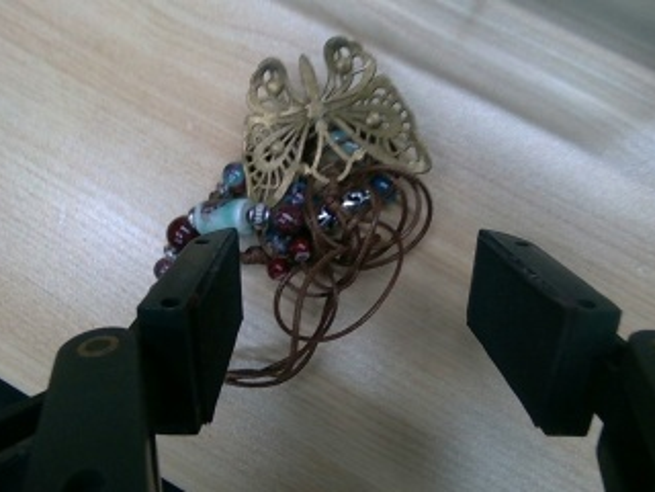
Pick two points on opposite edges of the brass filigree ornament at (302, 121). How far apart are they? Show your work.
True size ≈ 4.0 cm
Opposite edges: (247, 134), (401, 99)
Apparent size = √((401 − 247)² + (134 − 99)²) = 158 px
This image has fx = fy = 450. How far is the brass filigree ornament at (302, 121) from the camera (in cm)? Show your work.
Depth = focal length × true size / apparent size = 450 × 4.0 / 158 = 11.4 cm
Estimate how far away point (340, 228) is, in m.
0.112
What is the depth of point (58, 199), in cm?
13.2
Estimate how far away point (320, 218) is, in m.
0.111
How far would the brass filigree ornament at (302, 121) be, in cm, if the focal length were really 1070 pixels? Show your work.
Depth = focal length × true size / apparent size = 1070 × 4.0 / 158 = 27.1 cm
